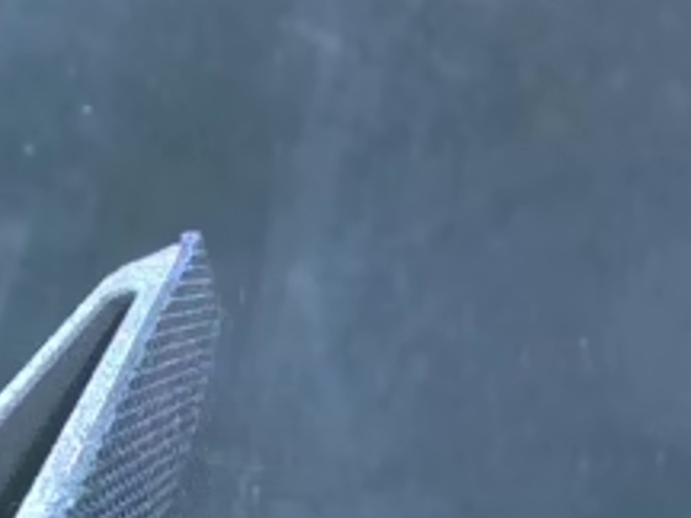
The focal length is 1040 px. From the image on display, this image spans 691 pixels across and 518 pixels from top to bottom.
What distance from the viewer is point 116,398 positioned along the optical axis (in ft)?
0.349

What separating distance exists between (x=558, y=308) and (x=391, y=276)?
55 mm

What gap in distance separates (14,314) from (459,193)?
150 mm

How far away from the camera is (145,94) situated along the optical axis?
38.2 cm

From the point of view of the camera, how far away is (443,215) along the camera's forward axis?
1.145 feet

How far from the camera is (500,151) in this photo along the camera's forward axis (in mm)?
354

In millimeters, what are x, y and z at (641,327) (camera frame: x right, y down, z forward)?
(95, 22, 324)

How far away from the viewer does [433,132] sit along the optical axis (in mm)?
360

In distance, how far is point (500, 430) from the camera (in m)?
0.320

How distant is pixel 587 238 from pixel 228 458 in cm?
13.5

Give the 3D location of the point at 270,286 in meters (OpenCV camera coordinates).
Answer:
(-0.023, 0.009, 0.349)

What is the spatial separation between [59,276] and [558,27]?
7.50 inches

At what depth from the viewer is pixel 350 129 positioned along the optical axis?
0.365 meters

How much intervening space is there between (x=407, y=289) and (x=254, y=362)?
0.179ft

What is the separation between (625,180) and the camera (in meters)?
0.344

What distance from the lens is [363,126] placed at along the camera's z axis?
14.38 inches

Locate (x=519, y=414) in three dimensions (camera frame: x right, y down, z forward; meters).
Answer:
(0.055, 0.049, 0.321)
